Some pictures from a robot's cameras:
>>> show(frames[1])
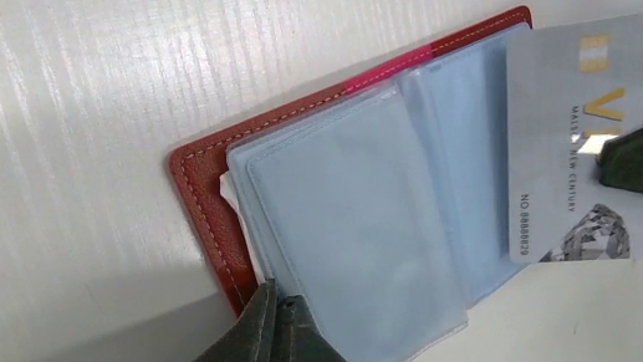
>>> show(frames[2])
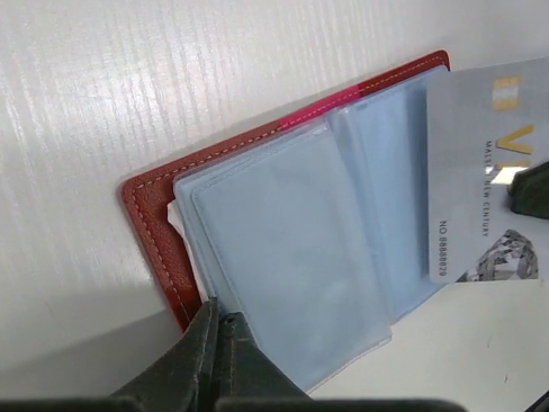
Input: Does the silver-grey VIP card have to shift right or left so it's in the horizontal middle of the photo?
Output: Left.
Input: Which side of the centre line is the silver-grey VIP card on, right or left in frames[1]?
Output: Right.
